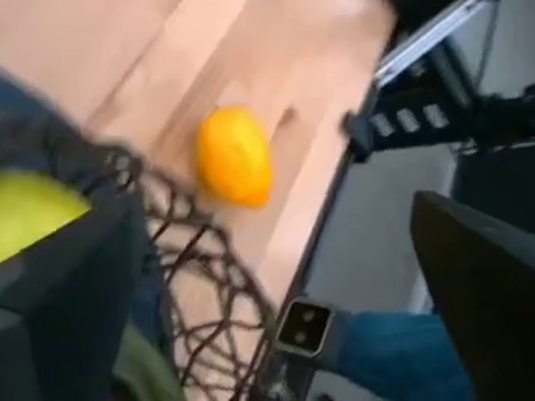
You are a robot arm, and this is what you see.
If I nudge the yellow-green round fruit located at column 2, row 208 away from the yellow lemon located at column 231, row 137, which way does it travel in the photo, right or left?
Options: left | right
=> left
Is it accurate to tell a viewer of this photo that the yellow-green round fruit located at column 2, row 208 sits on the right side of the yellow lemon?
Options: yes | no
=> no
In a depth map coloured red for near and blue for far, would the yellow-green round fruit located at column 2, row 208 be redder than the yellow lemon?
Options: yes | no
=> yes
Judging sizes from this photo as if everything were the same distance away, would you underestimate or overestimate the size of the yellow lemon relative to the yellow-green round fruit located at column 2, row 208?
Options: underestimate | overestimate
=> underestimate
